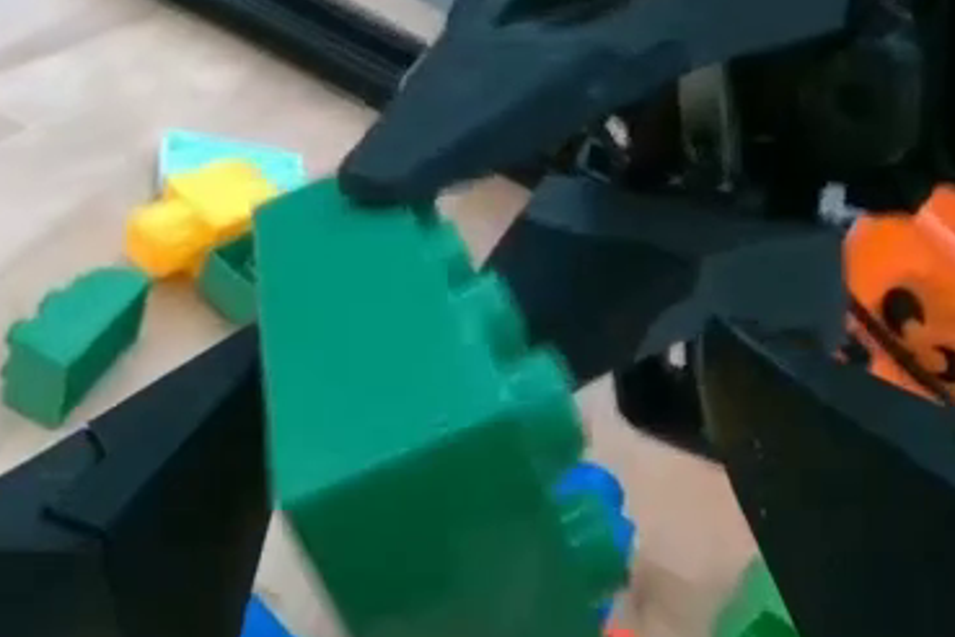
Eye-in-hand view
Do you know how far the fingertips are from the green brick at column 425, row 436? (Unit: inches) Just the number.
1.5
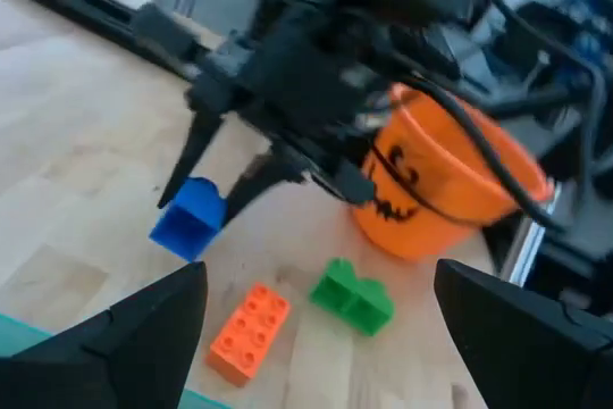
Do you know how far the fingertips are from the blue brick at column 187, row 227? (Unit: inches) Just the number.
5.3
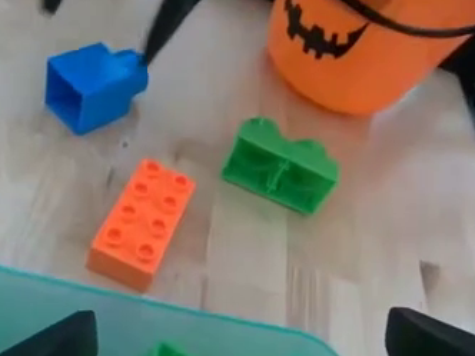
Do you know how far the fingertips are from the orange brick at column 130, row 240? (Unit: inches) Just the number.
4.6
